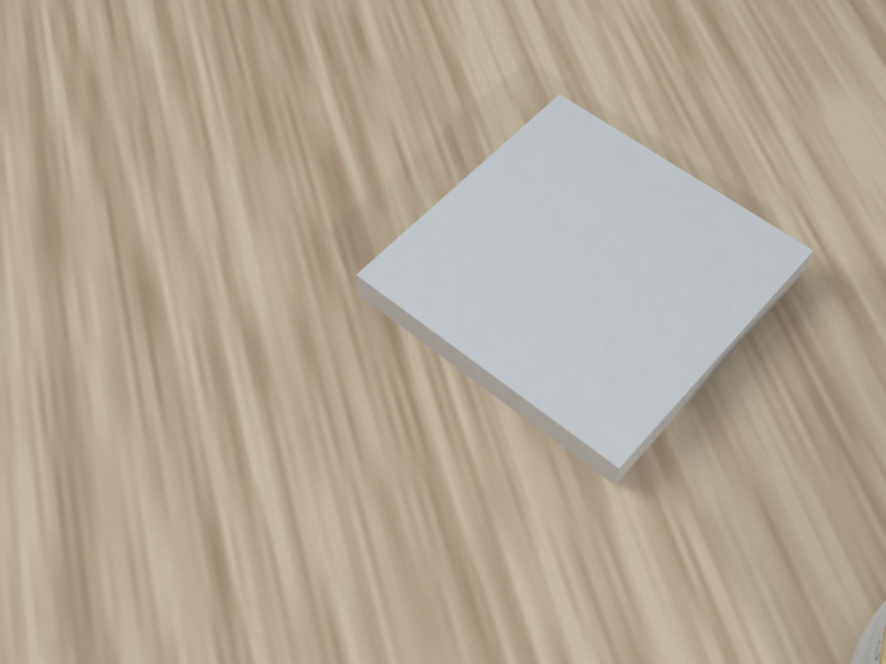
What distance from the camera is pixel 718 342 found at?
296 millimetres

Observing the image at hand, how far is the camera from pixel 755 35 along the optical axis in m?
0.364

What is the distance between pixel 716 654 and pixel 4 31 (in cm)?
26.1

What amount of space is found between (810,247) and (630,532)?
0.311ft

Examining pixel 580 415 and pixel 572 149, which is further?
pixel 572 149

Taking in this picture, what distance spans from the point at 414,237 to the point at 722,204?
0.079m

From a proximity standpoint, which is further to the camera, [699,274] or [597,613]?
[699,274]

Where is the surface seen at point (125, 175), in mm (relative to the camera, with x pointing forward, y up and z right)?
(334, 42, -84)

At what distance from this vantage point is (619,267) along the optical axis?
308 mm

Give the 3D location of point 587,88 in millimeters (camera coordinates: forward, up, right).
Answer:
(352, 68, 40)

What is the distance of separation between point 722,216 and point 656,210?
1.7 cm

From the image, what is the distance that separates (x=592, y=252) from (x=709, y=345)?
0.038 metres

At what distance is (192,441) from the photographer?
29.1 centimetres

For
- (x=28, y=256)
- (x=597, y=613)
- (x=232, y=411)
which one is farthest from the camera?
(x=28, y=256)

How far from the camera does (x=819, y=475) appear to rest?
0.938 feet

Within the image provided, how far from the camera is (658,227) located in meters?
0.314

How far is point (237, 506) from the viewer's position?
0.282 meters

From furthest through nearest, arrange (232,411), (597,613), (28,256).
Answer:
1. (28,256)
2. (232,411)
3. (597,613)

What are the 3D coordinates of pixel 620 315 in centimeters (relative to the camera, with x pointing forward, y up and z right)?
(30.0, 0.4, 4.2)

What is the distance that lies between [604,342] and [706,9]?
12.9cm

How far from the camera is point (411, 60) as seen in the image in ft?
1.174

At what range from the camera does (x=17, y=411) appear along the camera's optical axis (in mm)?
295
